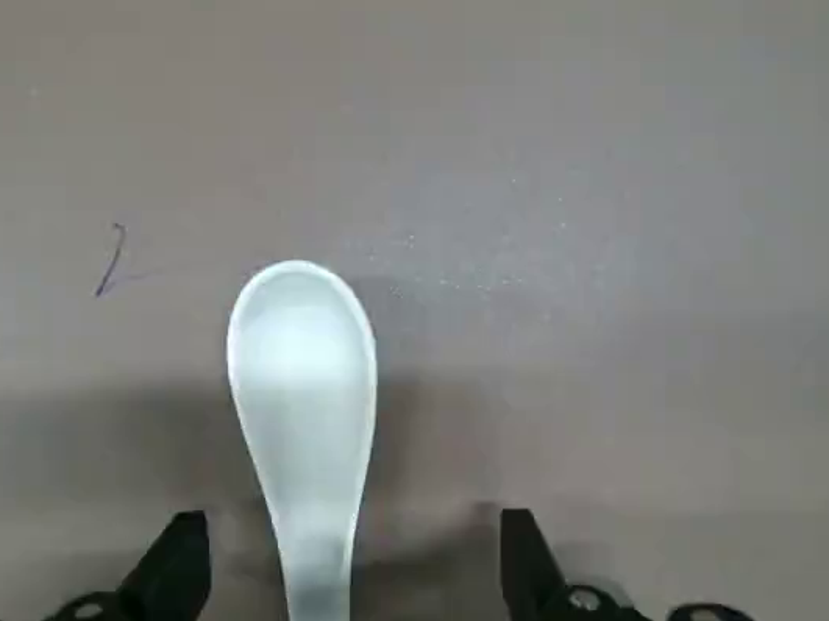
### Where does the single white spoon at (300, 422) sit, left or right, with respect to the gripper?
left

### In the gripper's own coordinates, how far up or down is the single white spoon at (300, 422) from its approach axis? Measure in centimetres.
2.9 cm up

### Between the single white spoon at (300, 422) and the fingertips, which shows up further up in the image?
the single white spoon at (300, 422)

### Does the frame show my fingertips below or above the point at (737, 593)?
above

